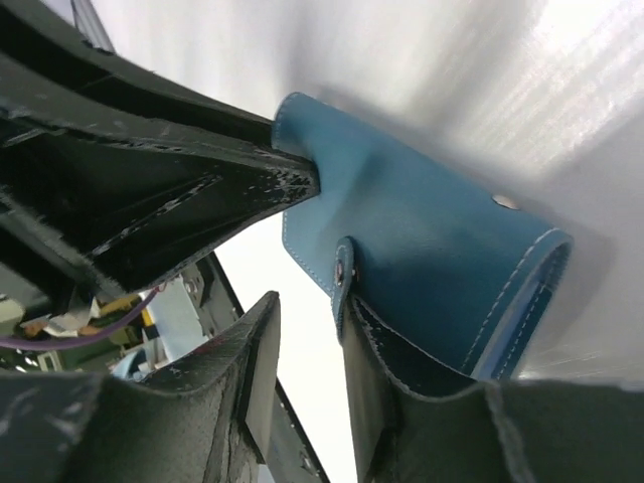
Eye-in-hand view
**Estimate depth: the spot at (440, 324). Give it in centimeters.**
10.8 cm

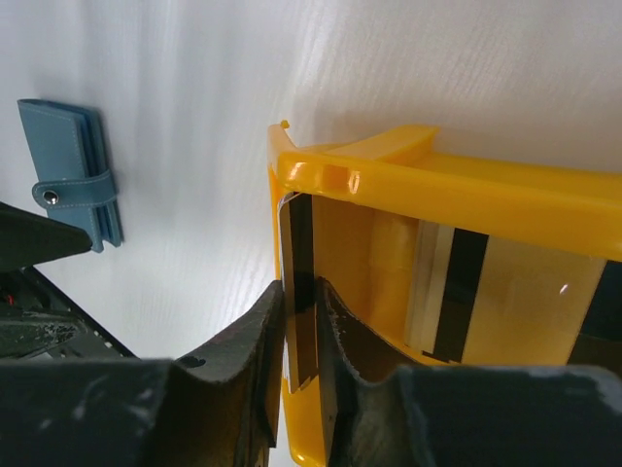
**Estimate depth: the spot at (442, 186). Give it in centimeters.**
8.3 cm

